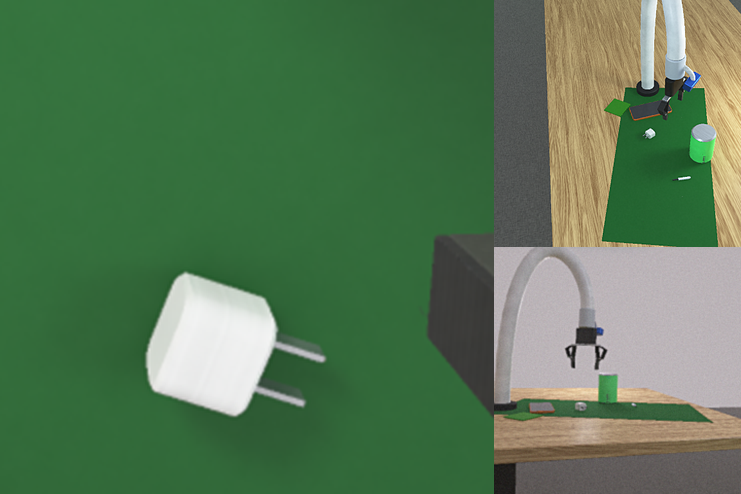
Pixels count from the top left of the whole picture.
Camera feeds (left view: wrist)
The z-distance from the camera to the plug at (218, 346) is 25.3 centimeters.
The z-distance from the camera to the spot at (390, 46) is 25.8 centimeters.
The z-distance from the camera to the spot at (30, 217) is 25.8 centimeters.
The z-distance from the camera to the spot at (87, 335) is 27.2 centimeters.
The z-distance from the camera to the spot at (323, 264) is 27.5 centimeters.
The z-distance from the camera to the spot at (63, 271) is 26.5 centimeters.
